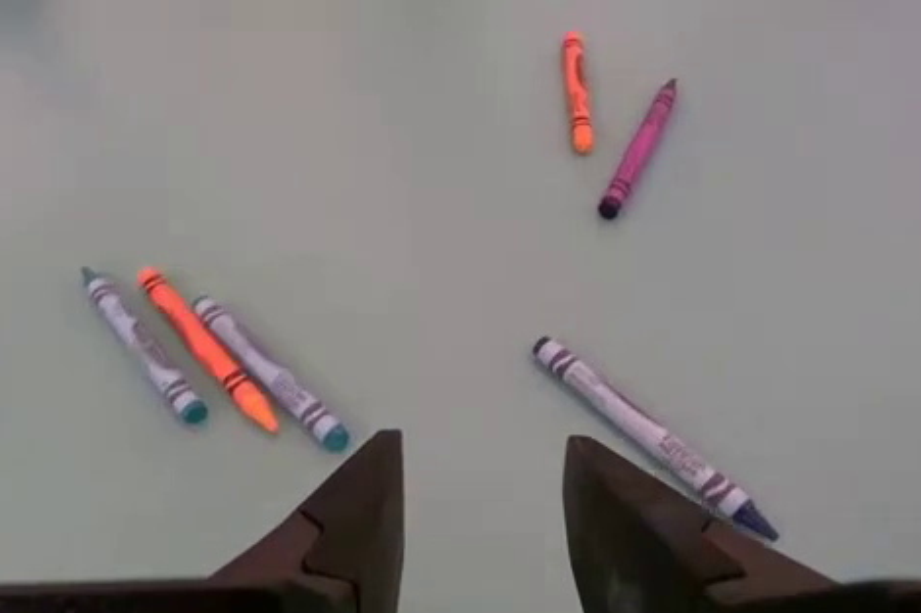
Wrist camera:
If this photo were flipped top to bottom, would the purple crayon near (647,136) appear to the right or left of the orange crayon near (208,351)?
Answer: right
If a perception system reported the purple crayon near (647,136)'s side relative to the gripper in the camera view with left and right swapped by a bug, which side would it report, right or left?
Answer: left
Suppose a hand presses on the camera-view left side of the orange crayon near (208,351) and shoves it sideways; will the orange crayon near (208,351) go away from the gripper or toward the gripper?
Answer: toward the gripper
